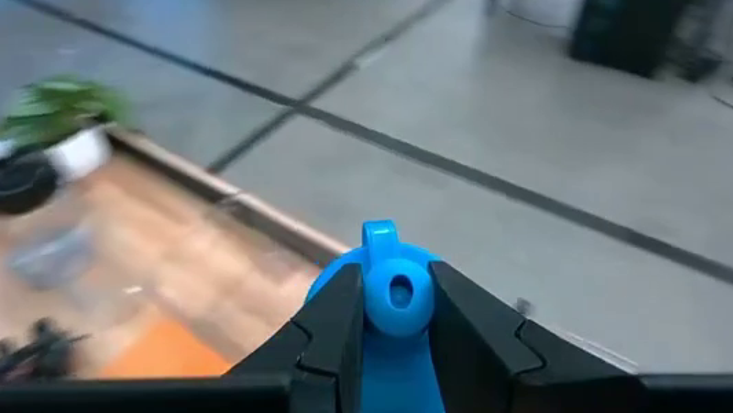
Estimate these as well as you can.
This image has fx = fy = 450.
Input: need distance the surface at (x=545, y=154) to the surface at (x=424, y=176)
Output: Approx. 0.56 meters
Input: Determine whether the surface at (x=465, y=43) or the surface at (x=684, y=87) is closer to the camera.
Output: The surface at (x=684, y=87)
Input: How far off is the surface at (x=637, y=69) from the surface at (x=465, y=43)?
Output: Approx. 0.94 meters
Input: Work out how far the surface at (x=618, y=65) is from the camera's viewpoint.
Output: Approx. 2.43 meters
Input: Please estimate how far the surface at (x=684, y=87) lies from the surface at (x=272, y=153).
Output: Approx. 2.12 meters
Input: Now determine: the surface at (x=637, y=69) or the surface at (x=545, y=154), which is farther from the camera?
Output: The surface at (x=637, y=69)
